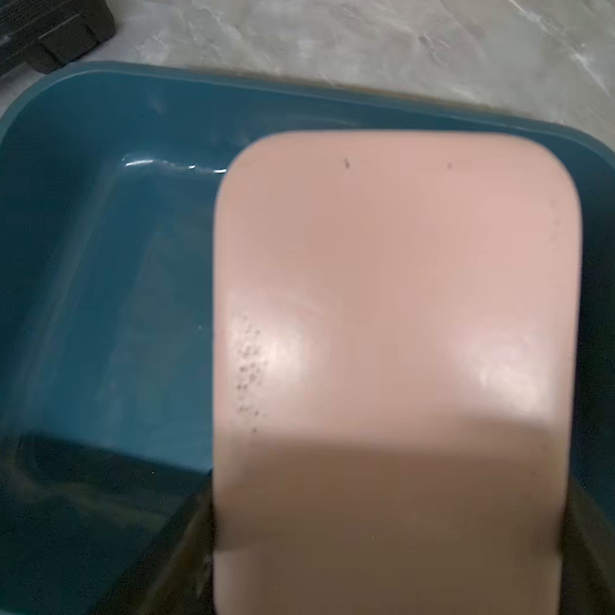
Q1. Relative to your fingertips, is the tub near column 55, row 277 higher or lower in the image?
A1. Higher

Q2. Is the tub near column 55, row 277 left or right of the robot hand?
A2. Left

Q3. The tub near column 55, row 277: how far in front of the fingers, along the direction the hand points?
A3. Approximately 15.3 cm

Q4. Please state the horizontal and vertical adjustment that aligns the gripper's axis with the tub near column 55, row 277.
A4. Left by 19.2 cm, down by 2.9 cm

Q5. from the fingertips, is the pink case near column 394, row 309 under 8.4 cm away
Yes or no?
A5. Yes

